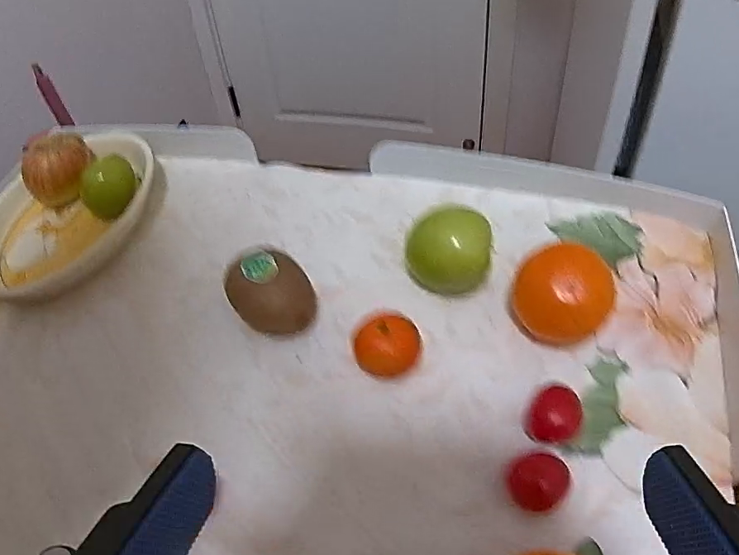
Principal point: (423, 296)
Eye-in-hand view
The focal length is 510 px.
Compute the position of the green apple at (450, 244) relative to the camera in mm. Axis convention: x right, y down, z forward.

14, -35, 293

